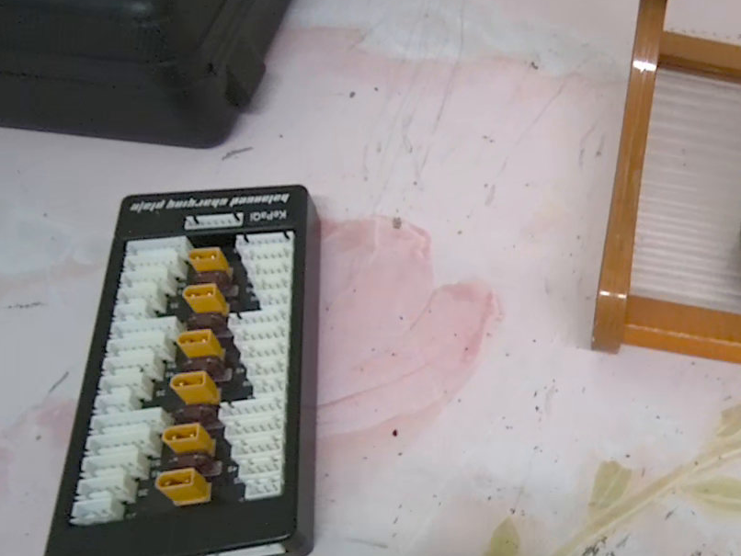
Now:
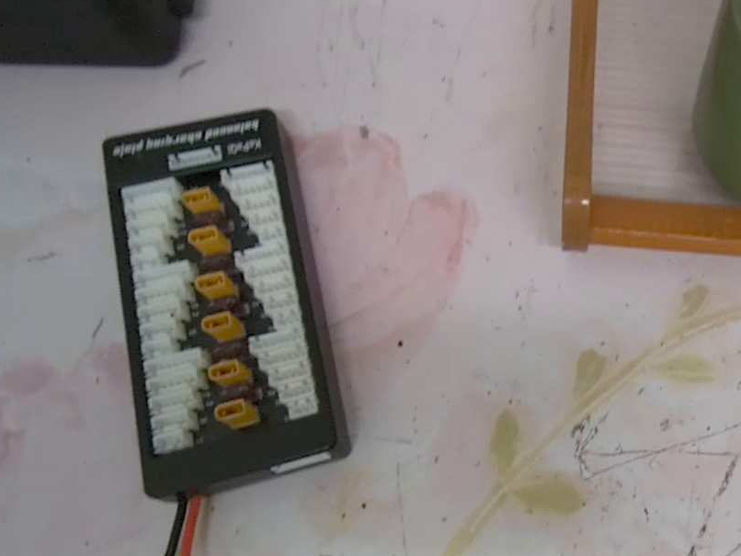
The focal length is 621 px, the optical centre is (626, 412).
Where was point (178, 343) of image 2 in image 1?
[139, 401]
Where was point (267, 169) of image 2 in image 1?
[286, 238]
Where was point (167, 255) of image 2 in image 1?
[156, 310]
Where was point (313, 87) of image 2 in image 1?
[354, 179]
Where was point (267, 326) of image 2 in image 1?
[245, 393]
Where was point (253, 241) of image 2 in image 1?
[253, 306]
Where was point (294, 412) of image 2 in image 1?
[252, 492]
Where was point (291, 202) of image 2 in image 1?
[304, 273]
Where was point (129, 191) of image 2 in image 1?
[134, 244]
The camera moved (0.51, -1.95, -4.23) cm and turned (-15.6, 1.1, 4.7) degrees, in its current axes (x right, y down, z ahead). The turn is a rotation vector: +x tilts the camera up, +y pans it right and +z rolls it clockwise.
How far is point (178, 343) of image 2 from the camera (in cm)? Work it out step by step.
Match in image 1: (139, 401)
Lens distortion: small
With the camera's turn undone = (139, 401) rotated by (15.6, -1.1, -4.7) degrees = (96, 269)
Parallax in x = 96 - 178 = -82 px
Pixels from centre = 96 - 626 = -530 px
Depth = (focal length * move right - pixels from centre * move ahead) / parallax = (621 * 0.51 - (-530) * (-4.23)) / (-82) = (316.71 - 2241.9) / (-82) = -1925.19 / (-82) = 23.5 cm
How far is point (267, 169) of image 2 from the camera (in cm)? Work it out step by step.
Match in image 1: (286, 238)
Lens distortion: small, but non-square pixels can throw off triangulation
Estimated depth: about 25.4 cm
